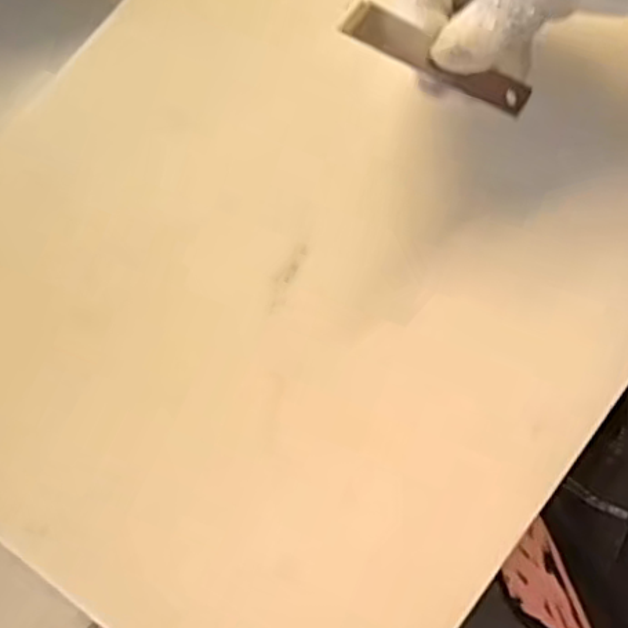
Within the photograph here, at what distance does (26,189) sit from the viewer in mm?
389

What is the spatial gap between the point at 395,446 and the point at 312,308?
0.244 feet

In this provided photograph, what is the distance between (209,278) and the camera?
39.5cm

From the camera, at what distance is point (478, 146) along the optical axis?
387 mm

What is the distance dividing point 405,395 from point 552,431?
69 mm

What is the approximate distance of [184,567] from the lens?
0.385m

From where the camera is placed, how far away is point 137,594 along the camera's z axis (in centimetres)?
38.3

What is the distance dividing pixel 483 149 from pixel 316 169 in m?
0.079

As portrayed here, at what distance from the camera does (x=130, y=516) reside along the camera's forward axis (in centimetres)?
38.4

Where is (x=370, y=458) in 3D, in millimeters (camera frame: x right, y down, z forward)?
(27, 66, 397)

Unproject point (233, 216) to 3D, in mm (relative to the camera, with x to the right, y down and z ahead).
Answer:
(-37, -46, 394)

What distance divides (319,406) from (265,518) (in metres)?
0.054

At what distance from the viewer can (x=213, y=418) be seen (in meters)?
0.395

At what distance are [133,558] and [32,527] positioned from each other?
1.76 inches

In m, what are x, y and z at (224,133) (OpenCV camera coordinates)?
(-0.042, -0.085, 0.389)

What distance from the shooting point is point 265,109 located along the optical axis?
1.274 ft

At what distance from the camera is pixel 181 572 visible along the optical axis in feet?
1.262

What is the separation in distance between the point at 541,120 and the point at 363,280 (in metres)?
0.114
